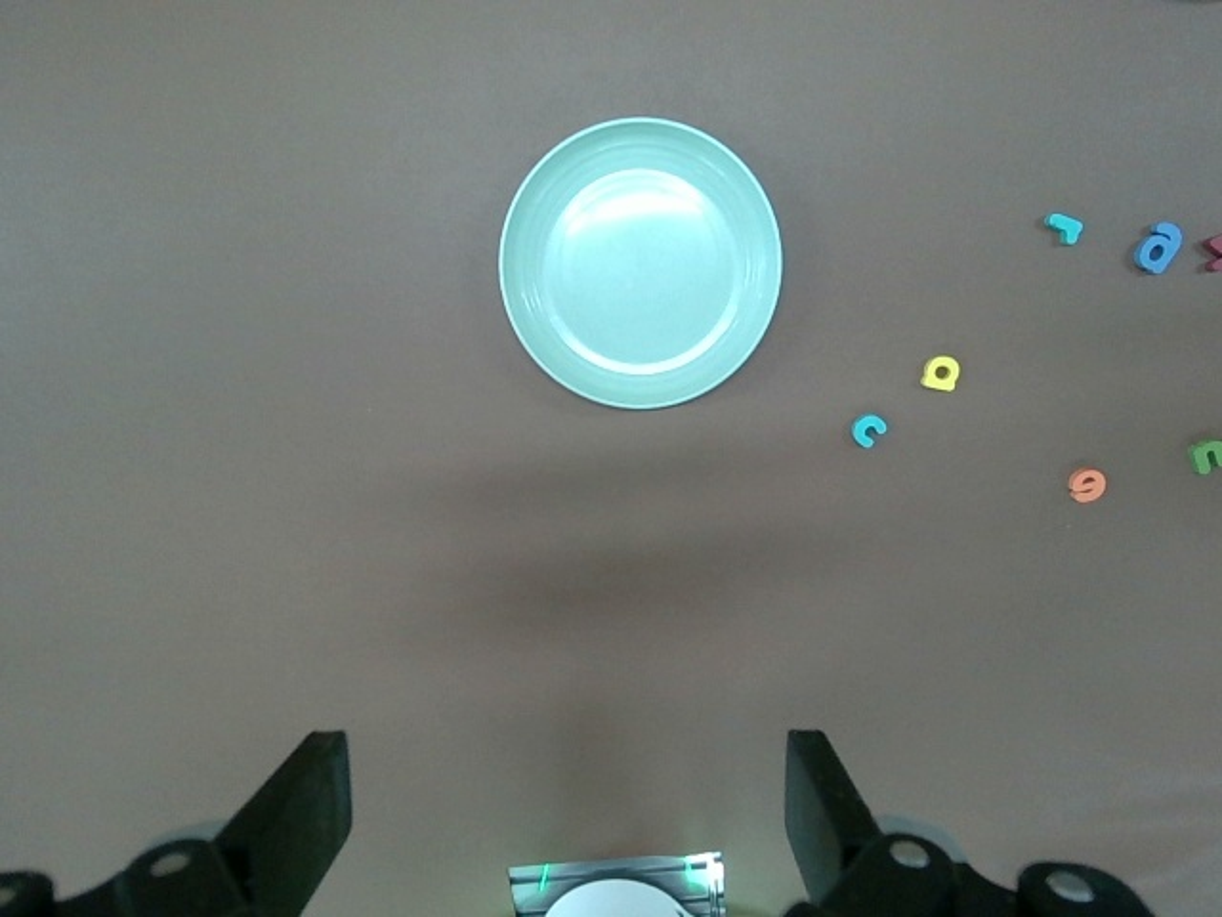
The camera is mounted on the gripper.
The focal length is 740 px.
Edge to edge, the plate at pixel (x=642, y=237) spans 194 mm.
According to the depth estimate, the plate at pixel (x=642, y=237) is 527 mm from the camera.
